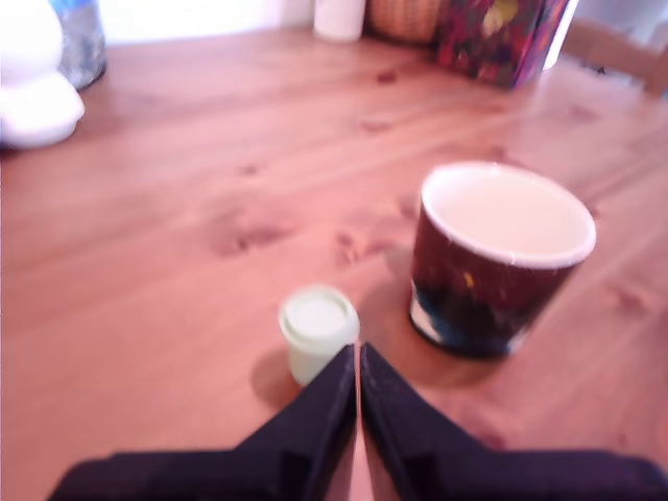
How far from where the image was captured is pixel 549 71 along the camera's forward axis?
65.4 cm

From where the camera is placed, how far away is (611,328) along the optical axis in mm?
284

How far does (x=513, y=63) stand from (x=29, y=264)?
0.53 meters

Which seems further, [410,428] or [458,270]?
[458,270]

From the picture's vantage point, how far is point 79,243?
296 mm

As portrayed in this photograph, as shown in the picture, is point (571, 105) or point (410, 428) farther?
point (571, 105)

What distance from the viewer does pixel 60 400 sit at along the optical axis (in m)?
0.21

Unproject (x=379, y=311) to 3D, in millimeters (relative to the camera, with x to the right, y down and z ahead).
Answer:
(25, 34, 277)

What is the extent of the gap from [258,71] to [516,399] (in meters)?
0.46

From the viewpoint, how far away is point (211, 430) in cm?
21.0

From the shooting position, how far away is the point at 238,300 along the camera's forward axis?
272mm

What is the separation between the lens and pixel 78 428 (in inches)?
8.08

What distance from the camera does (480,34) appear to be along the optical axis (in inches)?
22.35

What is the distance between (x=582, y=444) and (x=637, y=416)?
0.04 metres

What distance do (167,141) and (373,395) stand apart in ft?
1.20

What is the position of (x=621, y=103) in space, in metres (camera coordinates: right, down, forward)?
(0.351, -0.186, 0.584)

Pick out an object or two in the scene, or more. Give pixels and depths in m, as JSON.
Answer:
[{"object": "cup", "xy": [499, 259], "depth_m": 0.201}, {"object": "capsule", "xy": [317, 332], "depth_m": 0.207}]

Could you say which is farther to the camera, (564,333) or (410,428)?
(564,333)
